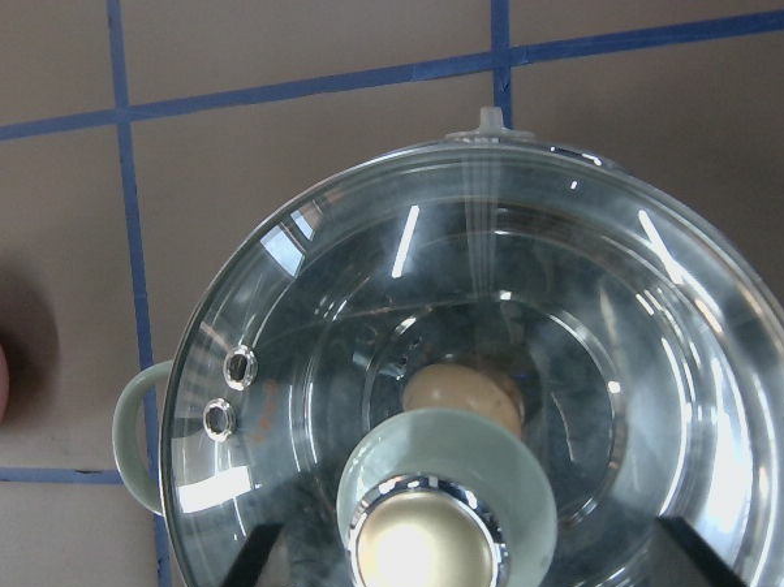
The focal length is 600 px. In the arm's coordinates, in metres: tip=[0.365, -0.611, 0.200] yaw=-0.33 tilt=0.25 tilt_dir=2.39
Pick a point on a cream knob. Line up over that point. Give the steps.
Cream knob: at (425, 559)
Going straight down, the gripper lands at: (465, 534)
Error right in the image ≈ -0.009 m
Error up in the image ≈ -0.004 m
Image right, in the arm's axes = (cos(yaw), sin(yaw)) = (cos(-0.33), sin(-0.33)) = (0.946, -0.324)
Image up, in the arm's axes = (-sin(yaw), cos(yaw)) = (0.324, 0.946)
Move = error right * image right + error up * image up = -0.009 * (0.946, -0.324) + (-0.004) * (0.324, 0.946) = (-0.010, -0.001) m
New position = tip + move = (0.365, -0.611) + (-0.010, -0.001) = (0.355, -0.612) m
Distance to move = sqrt((-0.010)^2 + (-0.001)^2) = 0.010 m
Already lined up (within 0.02 m)? 0.010 < 0.02, so yes
